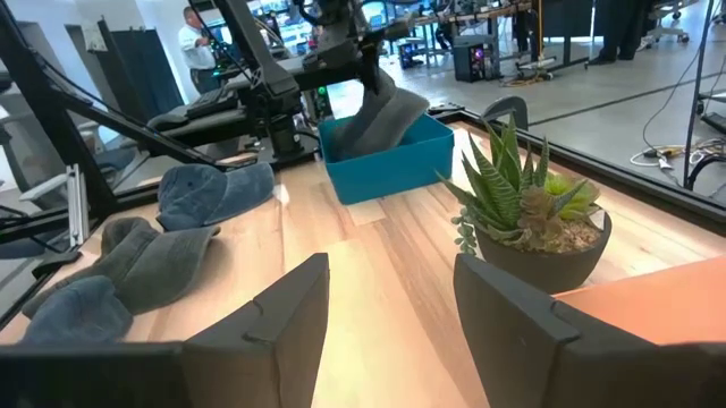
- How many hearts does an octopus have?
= Three
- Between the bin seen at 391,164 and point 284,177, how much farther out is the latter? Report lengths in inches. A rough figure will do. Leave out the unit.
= 7
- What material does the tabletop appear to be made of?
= Wood
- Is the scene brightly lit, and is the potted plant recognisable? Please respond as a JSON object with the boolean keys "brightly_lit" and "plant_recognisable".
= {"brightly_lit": true, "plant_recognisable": true}
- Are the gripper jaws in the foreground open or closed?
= Open
